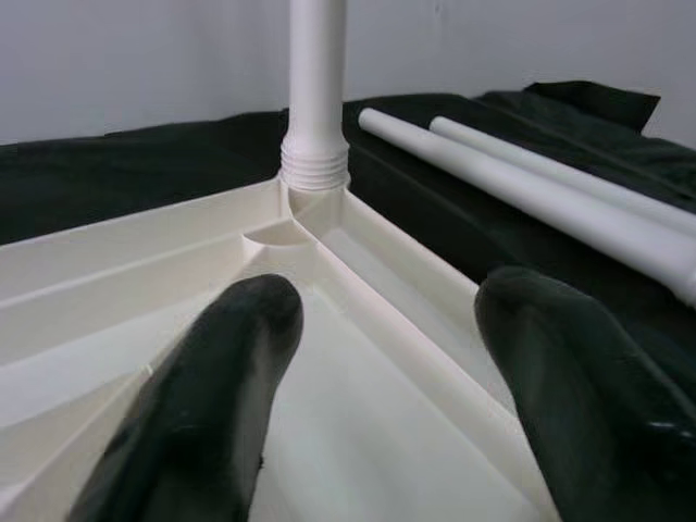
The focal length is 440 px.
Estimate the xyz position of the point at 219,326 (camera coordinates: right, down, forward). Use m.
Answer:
(-0.022, 0.011, 0.073)

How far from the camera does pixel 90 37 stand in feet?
1.247

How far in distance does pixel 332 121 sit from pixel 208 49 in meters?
0.224

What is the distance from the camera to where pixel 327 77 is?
0.269 m

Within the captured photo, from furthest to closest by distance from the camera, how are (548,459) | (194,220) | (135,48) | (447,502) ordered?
(135,48) > (194,220) > (447,502) > (548,459)

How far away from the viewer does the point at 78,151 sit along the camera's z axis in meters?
0.408

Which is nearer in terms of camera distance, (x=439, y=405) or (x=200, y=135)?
(x=439, y=405)

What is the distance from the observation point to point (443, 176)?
0.443 metres

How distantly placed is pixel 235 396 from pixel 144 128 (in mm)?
446

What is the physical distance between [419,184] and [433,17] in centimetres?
26.7

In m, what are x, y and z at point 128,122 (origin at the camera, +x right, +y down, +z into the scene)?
(-0.217, -0.133, 0.427)

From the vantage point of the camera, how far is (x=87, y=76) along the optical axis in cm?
39.3

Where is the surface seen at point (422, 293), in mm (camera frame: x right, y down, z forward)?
(43, 21, 273)

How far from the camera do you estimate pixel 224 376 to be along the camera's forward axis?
6.2 centimetres

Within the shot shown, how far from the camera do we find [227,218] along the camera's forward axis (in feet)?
0.952

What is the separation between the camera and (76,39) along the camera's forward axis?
1.235 feet

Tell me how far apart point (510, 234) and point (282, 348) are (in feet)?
1.008

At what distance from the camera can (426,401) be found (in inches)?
8.71

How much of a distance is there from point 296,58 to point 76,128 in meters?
0.260

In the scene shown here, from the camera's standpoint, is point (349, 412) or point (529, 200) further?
point (529, 200)

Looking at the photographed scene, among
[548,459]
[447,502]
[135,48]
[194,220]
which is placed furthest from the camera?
[135,48]

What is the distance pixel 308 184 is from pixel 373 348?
0.390 ft

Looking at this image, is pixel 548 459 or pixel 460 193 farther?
pixel 460 193
